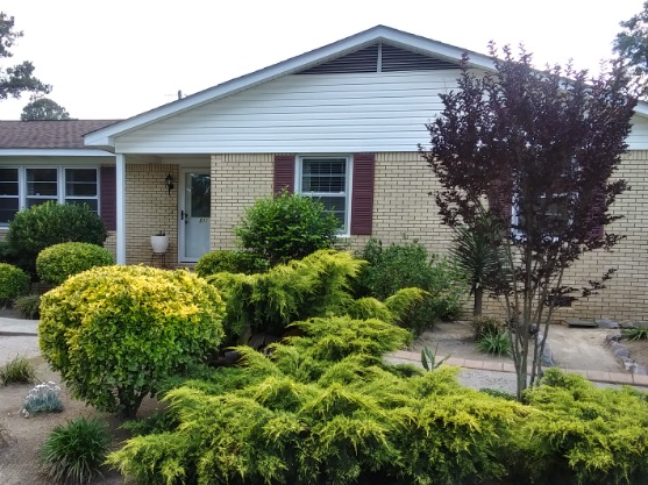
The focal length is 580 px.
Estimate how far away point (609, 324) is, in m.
9.797
